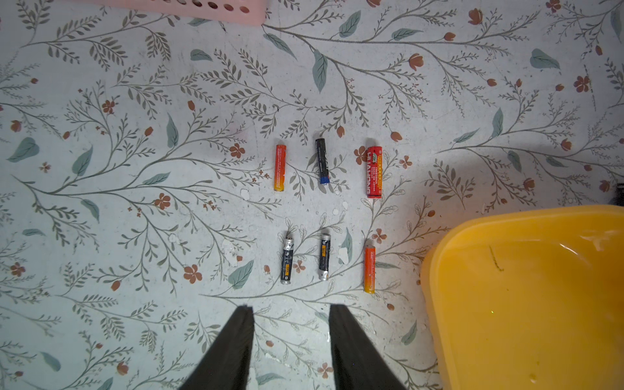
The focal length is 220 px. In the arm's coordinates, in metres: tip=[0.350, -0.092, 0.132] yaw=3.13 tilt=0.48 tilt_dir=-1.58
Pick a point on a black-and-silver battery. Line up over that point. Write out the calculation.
Black-and-silver battery: at (289, 242)
Where the gripper would land: (297, 246)
Gap right in the image ≈ -0.009 m
Gap up in the image ≈ 0.006 m
Image right, in the arm's axes = (cos(yaw), sin(yaw)) = (cos(3.13), sin(3.13)) = (-1.000, 0.012)
Image up, in the arm's axes = (-sin(yaw), cos(yaw)) = (-0.012, -1.000)
Move = gap right × image right + gap up × image up = -0.009 × (-1.000, 0.012) + 0.006 × (-0.012, -1.000) = (0.009, -0.006) m
Goal = tip + move = (0.350, -0.092) + (0.009, -0.006) = (0.359, -0.098) m
Distance to move = √(0.009² + (-0.006)²) = 0.011 m
Lined up to begin with (within 0.02 m)? 0.011 < 0.02, so yes
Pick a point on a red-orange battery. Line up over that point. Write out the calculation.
Red-orange battery: at (369, 251)
Where the gripper would land: (297, 246)
Gap right in the image ≈ 0.071 m
Gap up in the image ≈ -0.002 m
Image right, in the arm's axes = (cos(yaw), sin(yaw)) = (cos(3.13), sin(3.13)) = (-1.000, 0.012)
Image up, in the arm's axes = (-sin(yaw), cos(yaw)) = (-0.012, -1.000)
Move = gap right × image right + gap up × image up = 0.071 × (-1.000, 0.012) + (-0.002) × (-0.012, -1.000) = (-0.071, 0.003) m
Goal = tip + move = (0.350, -0.092) + (-0.071, 0.003) = (0.279, -0.089) m
Distance to move = √((-0.071)² + 0.003²) = 0.071 m
Lined up to begin with (within 0.02 m)? 0.071 ≥ 0.02, so no
